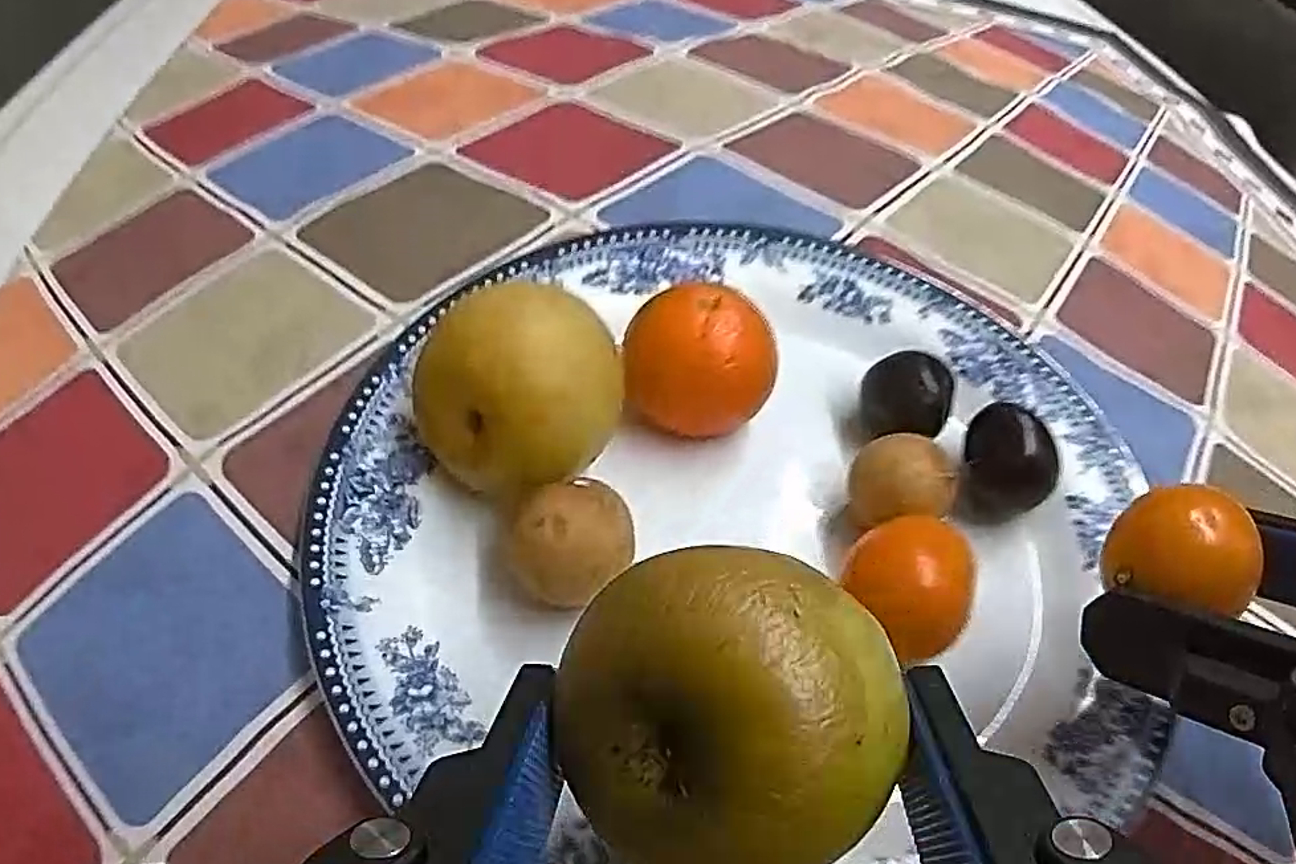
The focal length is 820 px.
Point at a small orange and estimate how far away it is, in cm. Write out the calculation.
Location: (908, 587)
Opposite edges: (876, 526), (960, 634)
Span in pixels = sqrt((960 - 876)**2 + (634 - 526)**2) = 137 px
Real span ~ 2.9 cm
Distance = focal length * real span / span in pixels = 820 * 2.9 / 137 = 17.4 cm
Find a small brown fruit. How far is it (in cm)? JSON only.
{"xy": [567, 542], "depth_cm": 16.1}
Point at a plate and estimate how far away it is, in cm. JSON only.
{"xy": [366, 492], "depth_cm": 17.5}
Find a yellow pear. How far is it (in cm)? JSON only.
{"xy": [517, 386], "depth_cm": 16.5}
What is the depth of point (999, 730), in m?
0.171
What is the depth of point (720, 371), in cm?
19.6
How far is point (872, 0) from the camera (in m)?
0.506
